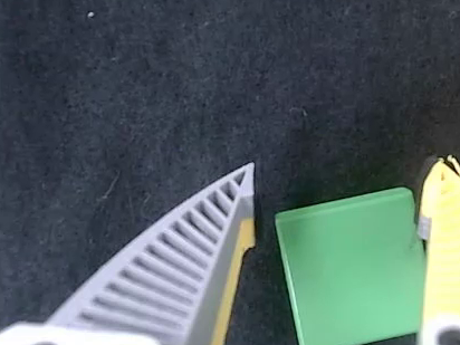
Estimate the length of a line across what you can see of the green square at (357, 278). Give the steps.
Physical span ≈ 3.5 cm
Edges: (342, 199), (370, 342)
Apparent span = √((370 - 342)² + (342 - 199)²) = 146 px
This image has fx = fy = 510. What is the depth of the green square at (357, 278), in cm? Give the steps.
Depth = focal length · physical span / apparent span = 510 · 3.5 / 146 = 12.2 cm
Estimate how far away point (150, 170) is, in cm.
13.6
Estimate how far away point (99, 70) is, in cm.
13.5
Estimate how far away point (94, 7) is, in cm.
13.5
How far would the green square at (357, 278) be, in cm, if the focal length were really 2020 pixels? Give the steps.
Depth = focal length · physical span / apparent span = 2020 · 3.5 / 146 = 48.4 cm
